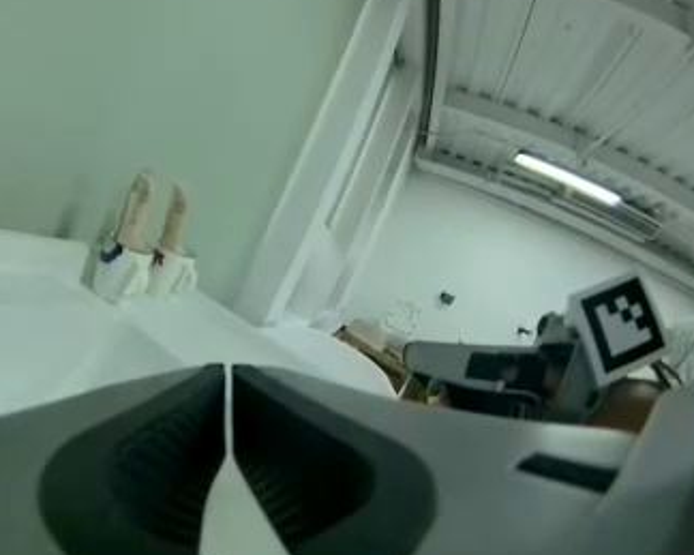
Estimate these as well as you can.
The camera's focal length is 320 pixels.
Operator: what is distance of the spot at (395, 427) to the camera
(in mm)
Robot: Roughly 80 millimetres from the viewpoint.
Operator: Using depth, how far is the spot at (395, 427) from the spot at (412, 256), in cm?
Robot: ~433.6 centimetres
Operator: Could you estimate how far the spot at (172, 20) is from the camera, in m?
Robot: It's roughly 0.442 metres from the lens.
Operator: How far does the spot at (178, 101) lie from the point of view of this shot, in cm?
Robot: Roughly 57.2 centimetres from the viewpoint.
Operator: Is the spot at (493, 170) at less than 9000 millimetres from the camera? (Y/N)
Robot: Y.
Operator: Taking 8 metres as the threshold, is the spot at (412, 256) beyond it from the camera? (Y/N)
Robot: N.
